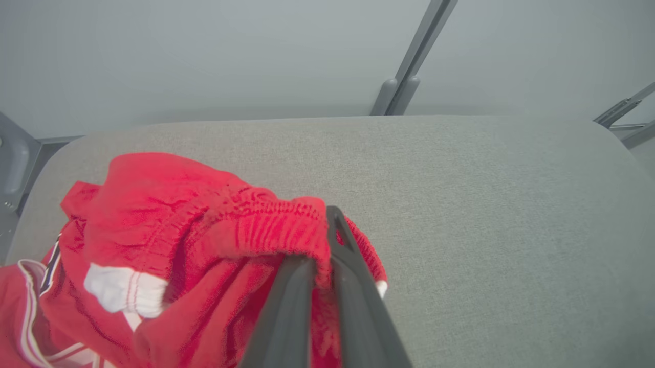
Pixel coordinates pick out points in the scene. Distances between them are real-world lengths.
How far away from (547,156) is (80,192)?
67.1cm

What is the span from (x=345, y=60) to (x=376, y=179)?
36.3cm

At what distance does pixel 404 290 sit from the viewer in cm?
27.1

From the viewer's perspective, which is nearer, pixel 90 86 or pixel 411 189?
pixel 411 189

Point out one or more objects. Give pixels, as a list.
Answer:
- garment [169,225]

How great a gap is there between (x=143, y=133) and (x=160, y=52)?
0.822 ft

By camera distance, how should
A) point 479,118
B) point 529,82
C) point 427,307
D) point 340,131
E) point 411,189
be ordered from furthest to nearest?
point 529,82, point 479,118, point 340,131, point 411,189, point 427,307

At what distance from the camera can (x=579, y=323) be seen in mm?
289

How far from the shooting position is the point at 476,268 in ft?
0.97

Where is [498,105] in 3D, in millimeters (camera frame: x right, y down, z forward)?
(592, -248, 846)

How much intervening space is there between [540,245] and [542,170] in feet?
0.52

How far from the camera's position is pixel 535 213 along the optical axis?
358 millimetres

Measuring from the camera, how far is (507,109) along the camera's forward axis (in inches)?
34.41

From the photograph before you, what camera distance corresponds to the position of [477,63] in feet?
2.18

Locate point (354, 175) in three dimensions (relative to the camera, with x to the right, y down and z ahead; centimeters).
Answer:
(3.9, -0.3, 34.2)

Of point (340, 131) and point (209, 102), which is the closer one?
point (340, 131)

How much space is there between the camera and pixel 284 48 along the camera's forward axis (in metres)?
0.53

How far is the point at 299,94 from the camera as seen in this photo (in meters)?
0.64
